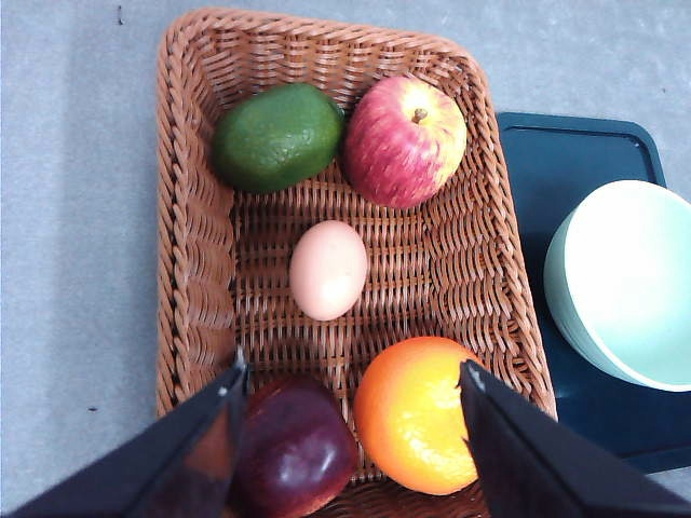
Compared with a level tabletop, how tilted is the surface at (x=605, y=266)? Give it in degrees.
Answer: 19°.
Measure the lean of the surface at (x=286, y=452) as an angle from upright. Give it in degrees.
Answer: 85°.
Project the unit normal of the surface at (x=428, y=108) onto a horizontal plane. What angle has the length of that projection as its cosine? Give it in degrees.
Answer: 75°.
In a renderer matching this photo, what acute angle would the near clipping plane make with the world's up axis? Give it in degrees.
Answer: 68°.
